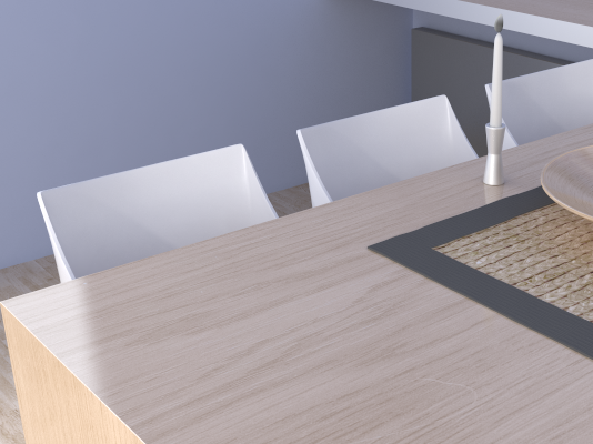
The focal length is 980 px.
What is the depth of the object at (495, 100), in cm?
197.9
